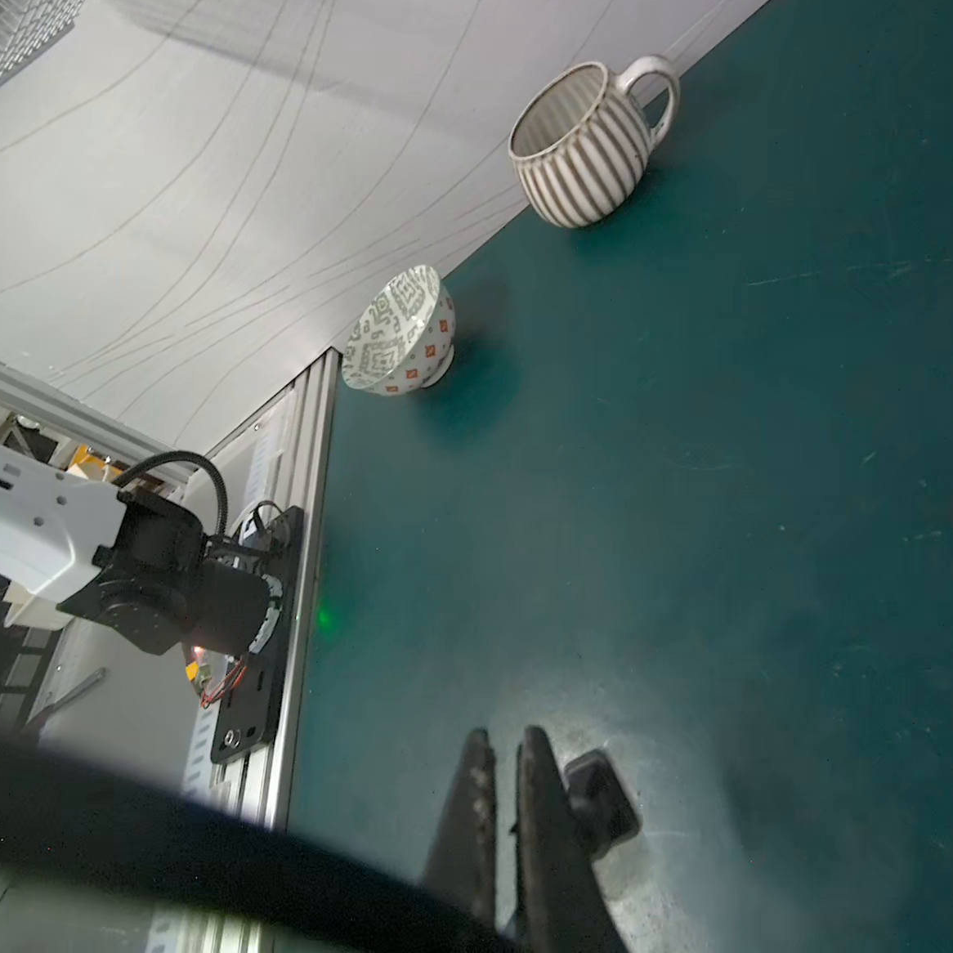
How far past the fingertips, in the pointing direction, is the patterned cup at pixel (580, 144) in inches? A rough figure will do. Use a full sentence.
The approach-axis offset between the TCP and the patterned cup at pixel (580, 144) is 15 inches.
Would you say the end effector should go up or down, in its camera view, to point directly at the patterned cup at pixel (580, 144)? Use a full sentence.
Going by the hand-eye camera, the hand must shift toward the patterned cup at pixel (580, 144) up.
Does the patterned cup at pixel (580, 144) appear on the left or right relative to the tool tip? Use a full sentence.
To center on the patterned cup at pixel (580, 144), the arm must translate right.
